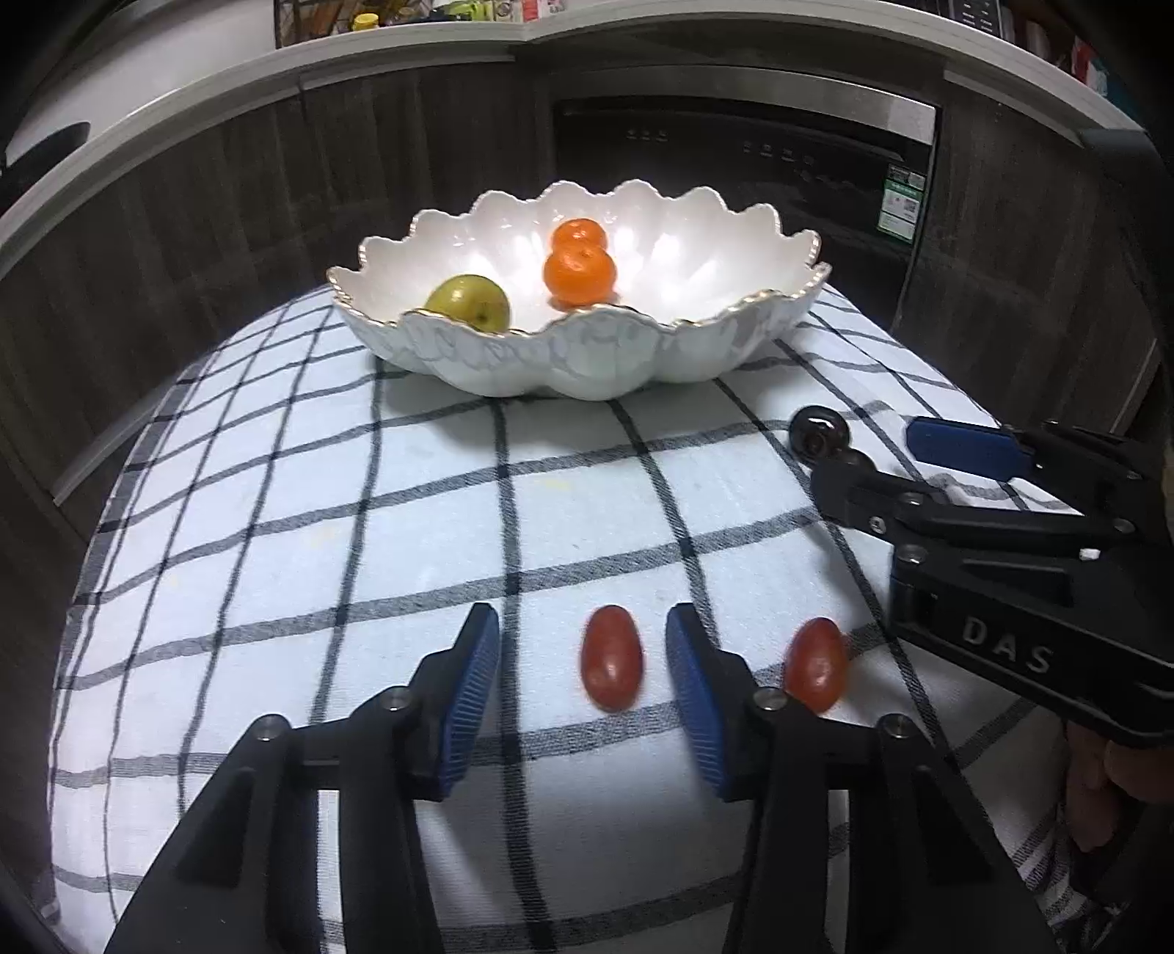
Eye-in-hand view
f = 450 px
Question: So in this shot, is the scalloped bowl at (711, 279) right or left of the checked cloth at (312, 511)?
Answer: Right.

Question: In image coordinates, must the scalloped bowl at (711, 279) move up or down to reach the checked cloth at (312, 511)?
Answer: Down.

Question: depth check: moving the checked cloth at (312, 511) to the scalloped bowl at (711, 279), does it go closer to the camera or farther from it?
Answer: Farther.

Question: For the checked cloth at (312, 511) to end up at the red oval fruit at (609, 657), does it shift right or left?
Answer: Right.

